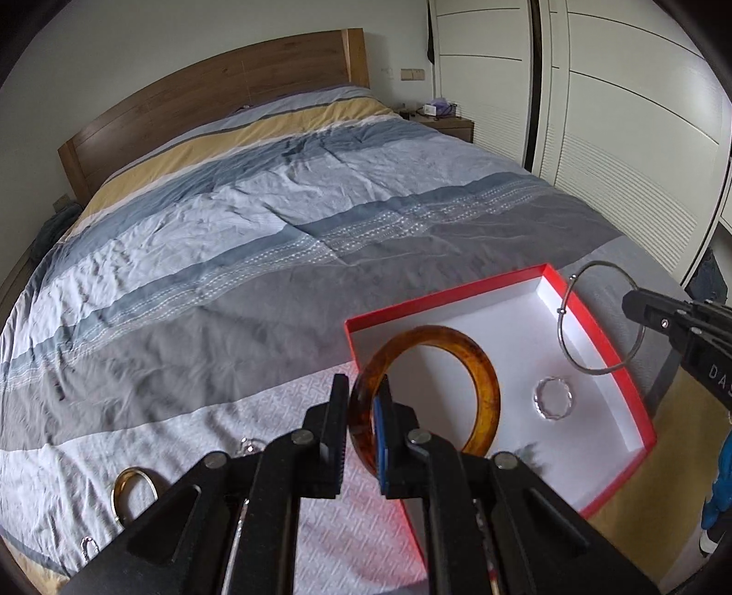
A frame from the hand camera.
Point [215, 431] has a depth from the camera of 19.3 centimetres.
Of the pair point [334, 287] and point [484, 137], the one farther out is point [484, 137].
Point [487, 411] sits 11.7 centimetres from the camera.
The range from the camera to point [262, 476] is 5.4 centimetres.
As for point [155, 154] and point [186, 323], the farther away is point [155, 154].
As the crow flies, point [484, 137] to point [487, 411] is 165.7 centimetres.
